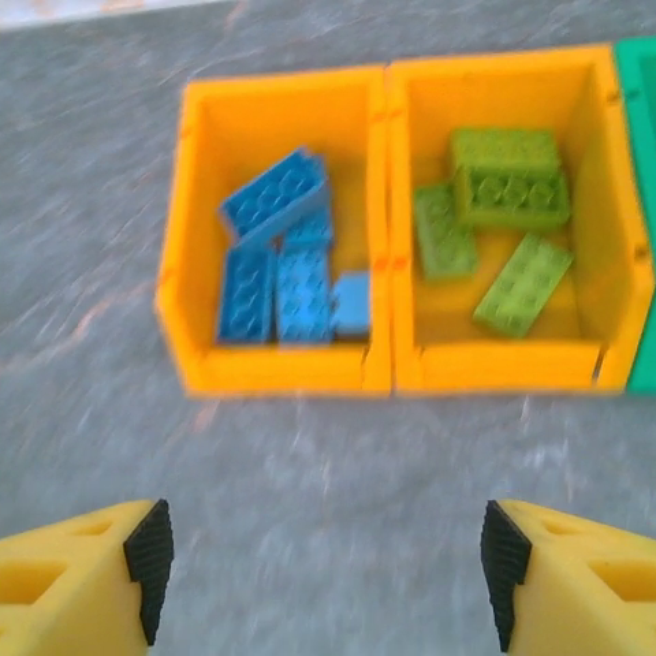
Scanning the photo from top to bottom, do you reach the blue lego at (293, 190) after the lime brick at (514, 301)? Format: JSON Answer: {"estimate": "no"}
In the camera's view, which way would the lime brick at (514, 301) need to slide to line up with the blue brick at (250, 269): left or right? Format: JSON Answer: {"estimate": "left"}
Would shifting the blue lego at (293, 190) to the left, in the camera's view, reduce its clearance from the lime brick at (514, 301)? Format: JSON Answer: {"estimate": "no"}
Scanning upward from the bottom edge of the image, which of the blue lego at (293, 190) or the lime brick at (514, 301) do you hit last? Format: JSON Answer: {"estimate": "the blue lego"}
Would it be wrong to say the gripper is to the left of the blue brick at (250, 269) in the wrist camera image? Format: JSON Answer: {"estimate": "yes"}
